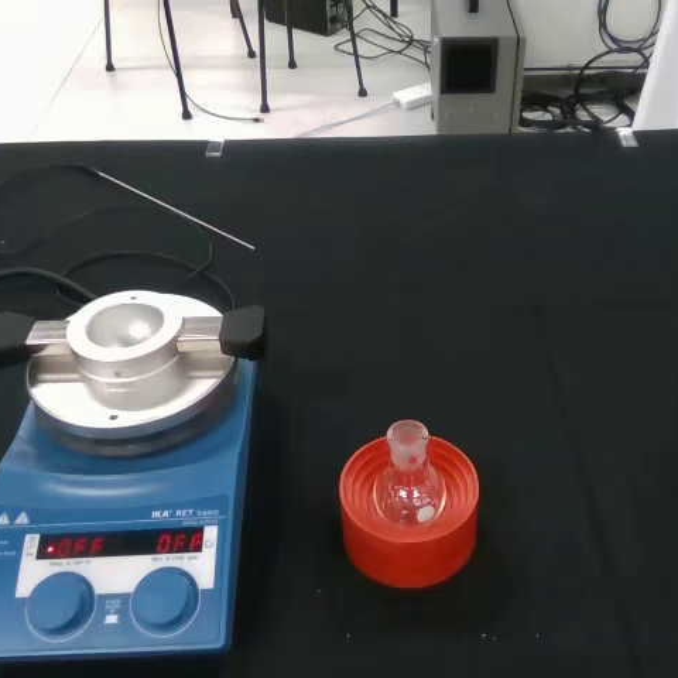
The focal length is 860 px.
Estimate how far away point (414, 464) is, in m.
0.553
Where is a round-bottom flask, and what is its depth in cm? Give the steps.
Location: (411, 489)
Opposite edges: (409, 420), (409, 526)
Size in pixels = 526 − 420 = 106 px
Physical size ≈ 7.1 cm
Distance from the camera = focal length × physical size ÷ size in pixels = 860 × 7.1 ÷ 106 = 57.6 cm
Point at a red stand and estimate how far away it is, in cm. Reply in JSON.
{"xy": [407, 534], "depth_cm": 55.2}
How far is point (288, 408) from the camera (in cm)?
69.7
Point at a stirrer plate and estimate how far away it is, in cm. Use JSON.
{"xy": [110, 544], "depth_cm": 53.8}
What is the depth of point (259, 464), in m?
0.653
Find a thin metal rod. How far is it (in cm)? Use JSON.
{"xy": [202, 223], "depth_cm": 90.3}
